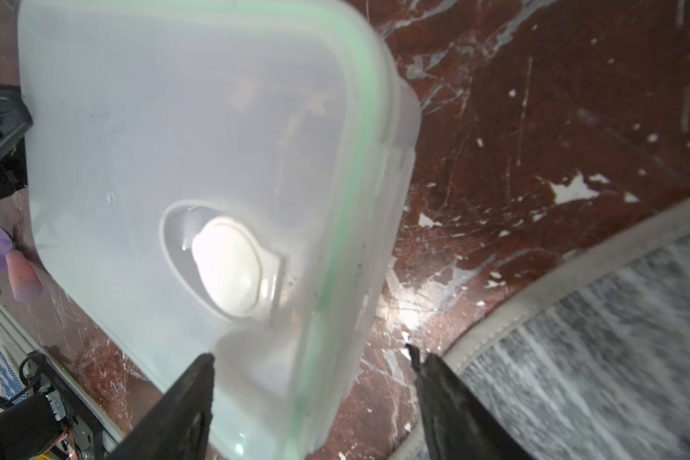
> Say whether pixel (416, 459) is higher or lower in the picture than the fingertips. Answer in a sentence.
Pixel (416, 459) is lower in the picture.
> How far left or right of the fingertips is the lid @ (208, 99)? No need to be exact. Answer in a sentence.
Seen from the wrist camera, the lid @ (208, 99) is offset from the fingertips by 3 centimeters left.
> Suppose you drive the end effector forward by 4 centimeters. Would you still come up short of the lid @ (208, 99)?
No
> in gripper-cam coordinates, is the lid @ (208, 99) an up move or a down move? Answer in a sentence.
For pointing at the lid @ (208, 99), the required shift in the wrist image is up.
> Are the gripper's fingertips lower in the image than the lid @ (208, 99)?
Yes.
